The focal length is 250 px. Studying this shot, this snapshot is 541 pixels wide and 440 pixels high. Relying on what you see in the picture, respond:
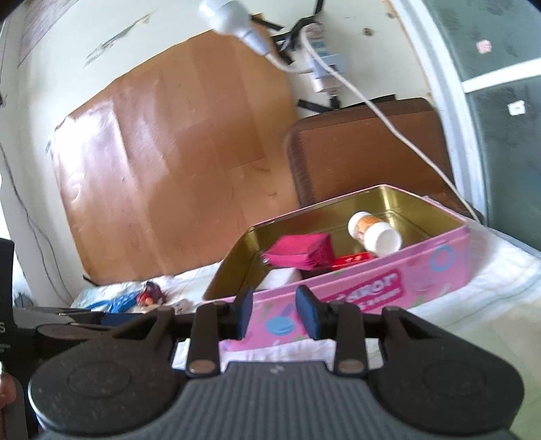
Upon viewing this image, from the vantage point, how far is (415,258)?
21.2 centimetres

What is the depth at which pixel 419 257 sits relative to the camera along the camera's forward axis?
0.212 m

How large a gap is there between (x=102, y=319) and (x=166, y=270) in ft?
1.440

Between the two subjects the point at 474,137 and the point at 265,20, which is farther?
the point at 265,20

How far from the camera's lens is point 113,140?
1.671 ft

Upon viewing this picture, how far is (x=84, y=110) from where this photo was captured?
1.608 ft

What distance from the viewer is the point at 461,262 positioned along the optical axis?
21.0 centimetres

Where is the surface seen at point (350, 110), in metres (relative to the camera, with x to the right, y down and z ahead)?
(0.150, -0.251, 0.460)

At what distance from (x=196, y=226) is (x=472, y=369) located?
582 mm

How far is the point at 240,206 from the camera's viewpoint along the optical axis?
0.555 metres

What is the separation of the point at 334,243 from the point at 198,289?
10.96 inches

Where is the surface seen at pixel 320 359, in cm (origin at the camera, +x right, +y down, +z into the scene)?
(4.0, 11.6, 21.0)

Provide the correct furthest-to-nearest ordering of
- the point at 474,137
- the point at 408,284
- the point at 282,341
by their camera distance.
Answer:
1. the point at 474,137
2. the point at 282,341
3. the point at 408,284

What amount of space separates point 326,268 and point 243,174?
11.42 inches

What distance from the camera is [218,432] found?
1.36 inches

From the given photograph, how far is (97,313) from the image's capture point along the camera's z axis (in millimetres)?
191

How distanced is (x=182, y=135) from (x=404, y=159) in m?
0.485

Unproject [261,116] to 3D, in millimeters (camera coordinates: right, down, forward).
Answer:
(-32, -239, 479)

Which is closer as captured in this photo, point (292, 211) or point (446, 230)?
point (446, 230)

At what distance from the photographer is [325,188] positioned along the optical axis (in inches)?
20.11

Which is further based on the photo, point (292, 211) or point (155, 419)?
point (292, 211)

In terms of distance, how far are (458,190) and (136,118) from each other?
79.0cm

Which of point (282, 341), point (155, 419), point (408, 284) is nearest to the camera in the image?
point (155, 419)
